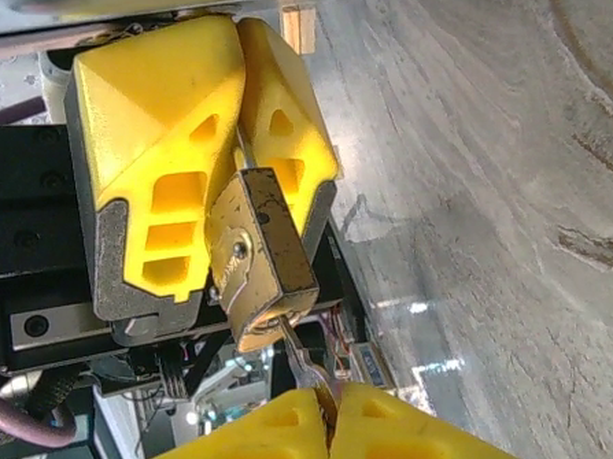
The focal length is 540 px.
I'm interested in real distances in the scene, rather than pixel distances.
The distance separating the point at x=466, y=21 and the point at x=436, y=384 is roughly 16 centimetres.
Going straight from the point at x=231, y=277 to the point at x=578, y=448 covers 8 centimetres.
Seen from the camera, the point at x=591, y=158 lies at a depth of 9 centimetres.
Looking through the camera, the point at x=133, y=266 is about 12 centimetres away.
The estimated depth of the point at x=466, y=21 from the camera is 13 centimetres.
